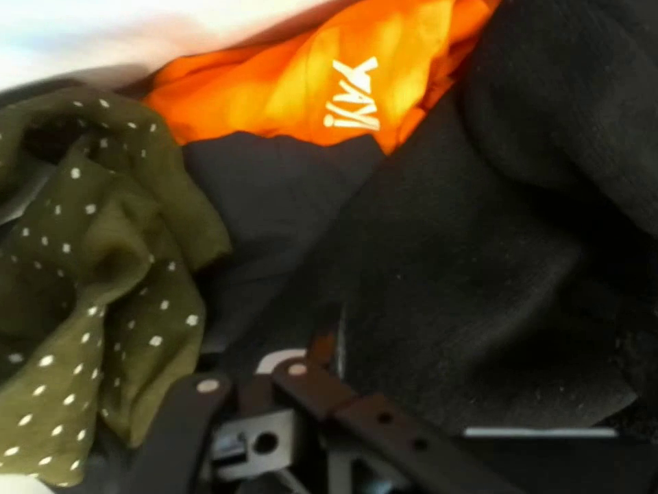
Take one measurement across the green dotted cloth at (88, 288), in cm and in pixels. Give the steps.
Real span ≈ 15.7 cm
Edge pixels: (88, 87), (88, 455)
Span in pixels = 455 - 87 = 368 px
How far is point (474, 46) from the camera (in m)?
0.189
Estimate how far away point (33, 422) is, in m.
0.180
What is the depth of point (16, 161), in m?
0.206
